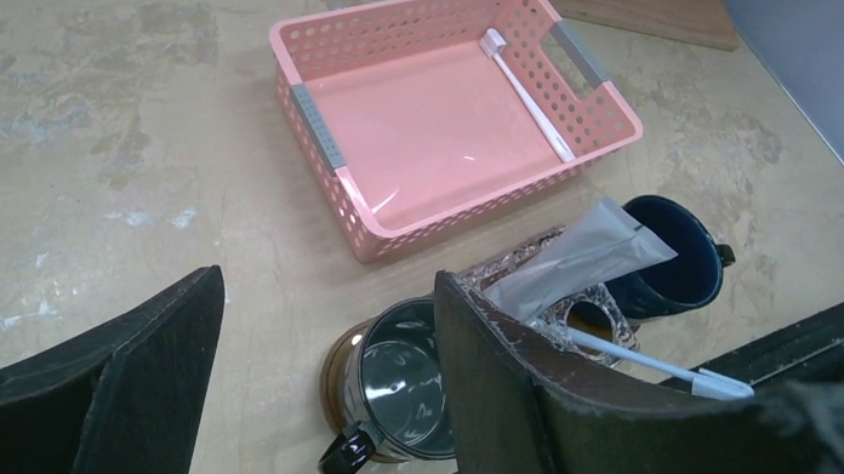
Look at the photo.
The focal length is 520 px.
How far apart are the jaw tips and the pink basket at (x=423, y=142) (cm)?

That's about 38.4 centimeters.

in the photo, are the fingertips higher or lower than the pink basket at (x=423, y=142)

In the photo, the fingertips appear lower than the pink basket at (x=423, y=142).

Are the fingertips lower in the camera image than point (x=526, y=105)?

Yes.

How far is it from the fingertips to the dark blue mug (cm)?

The fingertips are 37.2 centimeters from the dark blue mug.

